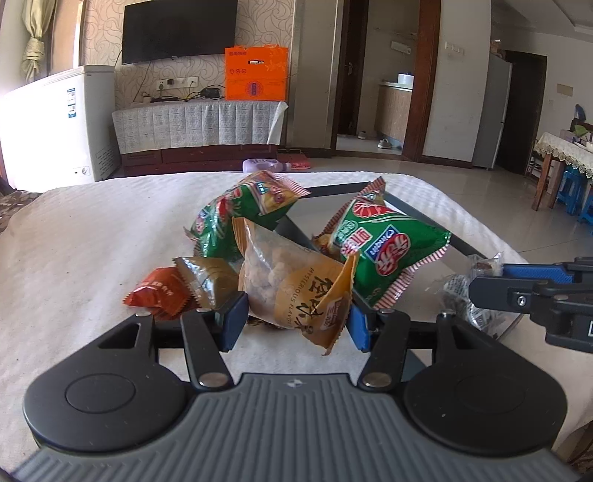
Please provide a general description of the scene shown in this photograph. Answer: A gripper is positioned over a cloth-covered surface, where several wrapped snacks are gathered in and around a tray. Behind it is a living area with a television mounted on a patterned wall, a low cabinet and a chest-style appliance. An open doorway and part of a dining table are also visible in the background.
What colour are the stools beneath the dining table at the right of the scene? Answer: The stools are blue.
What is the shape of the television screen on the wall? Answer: The television screen is rectangular.
Along the viewing direction, how far away is the white textured cloth at column 92, row 237? I need it in millimetres. Format: JSON Answer: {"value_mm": 313}
camera to the small brown-and-silver foil packet at column 204, row 276 distance pls
I need it in millimetres. Format: JSON Answer: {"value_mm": 219}
